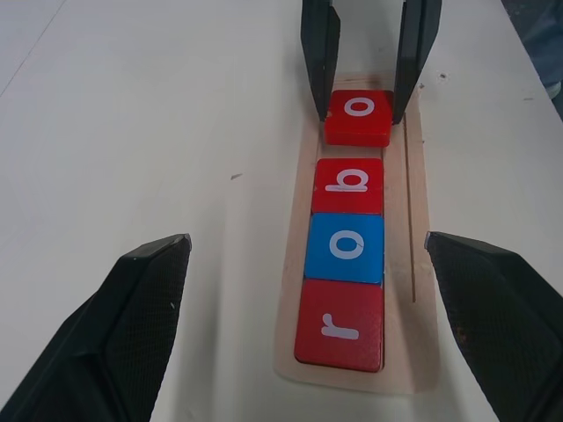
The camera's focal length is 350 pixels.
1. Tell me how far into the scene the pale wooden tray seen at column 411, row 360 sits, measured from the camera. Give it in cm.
11.2 centimetres
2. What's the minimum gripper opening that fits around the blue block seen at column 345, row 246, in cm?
2.8 centimetres
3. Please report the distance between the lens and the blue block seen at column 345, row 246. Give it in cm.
13.1 centimetres
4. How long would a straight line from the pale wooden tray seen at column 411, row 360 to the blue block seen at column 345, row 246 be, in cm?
4.4 centimetres
